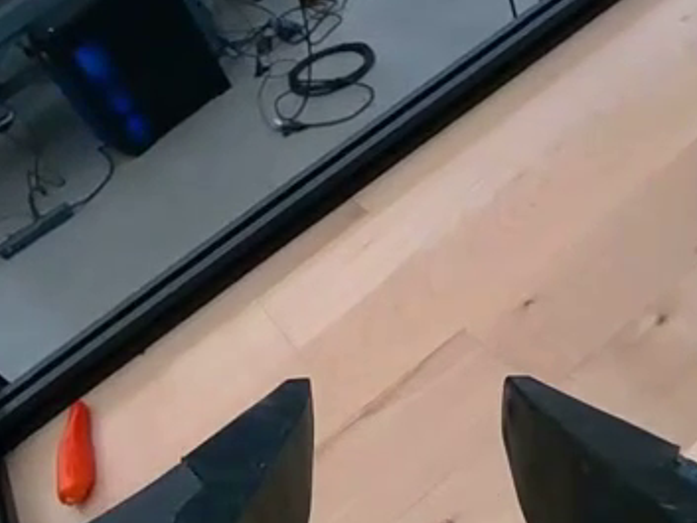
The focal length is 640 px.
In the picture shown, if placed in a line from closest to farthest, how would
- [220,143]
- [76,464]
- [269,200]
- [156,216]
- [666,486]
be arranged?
[666,486], [76,464], [269,200], [156,216], [220,143]

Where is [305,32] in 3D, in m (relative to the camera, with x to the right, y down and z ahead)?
(-0.161, -0.839, 2.410)

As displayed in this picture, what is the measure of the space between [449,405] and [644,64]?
219 mm

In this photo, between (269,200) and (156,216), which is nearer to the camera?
(269,200)

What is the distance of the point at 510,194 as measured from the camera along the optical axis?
312mm

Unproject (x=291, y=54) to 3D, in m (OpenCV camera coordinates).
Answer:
(-0.206, -0.739, 2.342)

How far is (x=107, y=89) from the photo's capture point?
7.046 ft

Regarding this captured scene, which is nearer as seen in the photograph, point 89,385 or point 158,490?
point 158,490

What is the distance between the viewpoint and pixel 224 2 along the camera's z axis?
280.5 centimetres

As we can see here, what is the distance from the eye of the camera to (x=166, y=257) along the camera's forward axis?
180.3 cm

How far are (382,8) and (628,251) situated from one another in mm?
2236

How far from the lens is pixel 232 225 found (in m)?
0.343

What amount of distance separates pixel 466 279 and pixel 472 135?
10.1 centimetres

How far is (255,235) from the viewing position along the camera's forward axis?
0.338 m

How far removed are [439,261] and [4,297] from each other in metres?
2.000

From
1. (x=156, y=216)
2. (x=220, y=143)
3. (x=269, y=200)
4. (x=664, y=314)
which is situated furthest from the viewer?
(x=220, y=143)

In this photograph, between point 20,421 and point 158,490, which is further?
point 20,421

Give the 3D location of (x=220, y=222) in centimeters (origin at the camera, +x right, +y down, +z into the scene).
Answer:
(-36.6, -11.0, 183.5)

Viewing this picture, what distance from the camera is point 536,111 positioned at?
34.7 cm

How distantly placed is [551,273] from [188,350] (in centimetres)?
17.7

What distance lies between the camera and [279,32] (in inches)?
97.94

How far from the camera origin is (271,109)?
6.995 feet

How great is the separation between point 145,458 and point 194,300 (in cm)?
8.7
